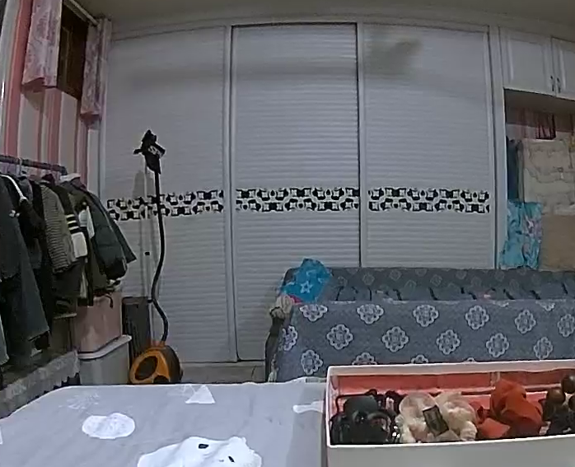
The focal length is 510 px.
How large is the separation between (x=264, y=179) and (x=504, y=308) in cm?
234.8

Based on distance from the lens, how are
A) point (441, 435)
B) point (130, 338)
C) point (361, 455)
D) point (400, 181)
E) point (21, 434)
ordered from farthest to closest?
point (400, 181), point (130, 338), point (21, 434), point (441, 435), point (361, 455)

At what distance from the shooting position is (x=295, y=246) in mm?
3632

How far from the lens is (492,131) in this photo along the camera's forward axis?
3.552 meters

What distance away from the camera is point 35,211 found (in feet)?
6.811

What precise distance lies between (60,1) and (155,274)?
1982mm

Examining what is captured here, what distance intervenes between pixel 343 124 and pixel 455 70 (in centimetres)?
95.5

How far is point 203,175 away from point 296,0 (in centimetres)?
147.6

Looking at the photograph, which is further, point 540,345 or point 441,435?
point 540,345

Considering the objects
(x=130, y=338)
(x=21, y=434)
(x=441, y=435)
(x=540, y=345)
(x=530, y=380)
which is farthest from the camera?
(x=130, y=338)

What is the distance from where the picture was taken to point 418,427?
398mm

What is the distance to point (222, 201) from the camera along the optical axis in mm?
3661

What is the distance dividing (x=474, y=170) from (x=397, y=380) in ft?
10.822

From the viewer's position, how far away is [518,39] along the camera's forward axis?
11.549 feet

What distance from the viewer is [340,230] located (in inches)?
142.53

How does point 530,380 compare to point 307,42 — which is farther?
point 307,42

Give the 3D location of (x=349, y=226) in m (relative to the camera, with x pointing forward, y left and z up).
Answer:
(3.616, -0.440, 0.051)

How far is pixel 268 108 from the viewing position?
3656mm

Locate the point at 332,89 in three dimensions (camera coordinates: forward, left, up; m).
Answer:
(3.629, -0.308, 1.069)

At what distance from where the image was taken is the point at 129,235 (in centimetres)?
367.6

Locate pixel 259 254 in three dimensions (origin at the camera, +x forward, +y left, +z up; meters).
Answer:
(3.639, 0.203, -0.145)

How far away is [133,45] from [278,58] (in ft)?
3.714
